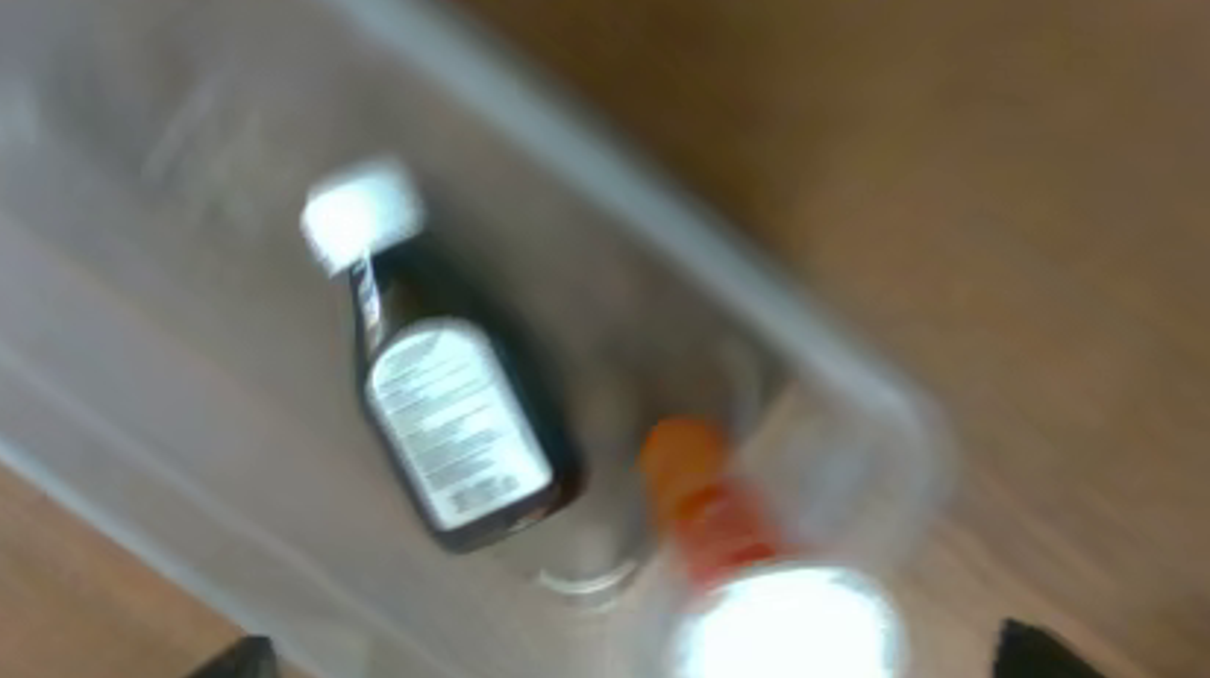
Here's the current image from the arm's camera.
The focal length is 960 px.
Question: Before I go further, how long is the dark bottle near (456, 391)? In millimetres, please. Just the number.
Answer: 111

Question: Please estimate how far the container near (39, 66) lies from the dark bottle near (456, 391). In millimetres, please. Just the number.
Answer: 165

